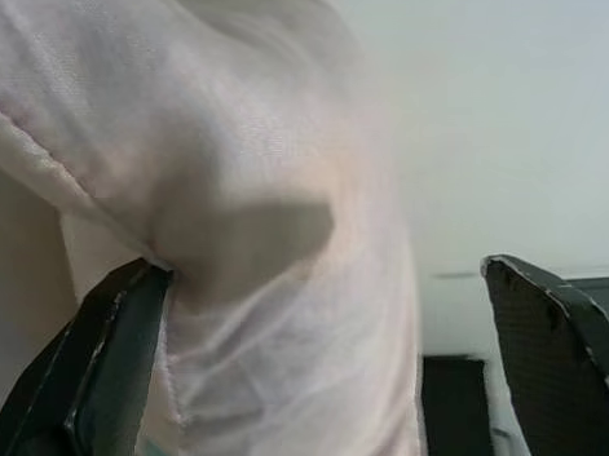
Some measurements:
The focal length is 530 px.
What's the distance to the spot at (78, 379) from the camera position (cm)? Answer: Approx. 7.1cm
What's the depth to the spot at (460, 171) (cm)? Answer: Approx. 87.2cm
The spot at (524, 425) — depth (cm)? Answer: Approx. 9.6cm
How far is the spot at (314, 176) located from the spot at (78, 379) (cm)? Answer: Approx. 6.1cm
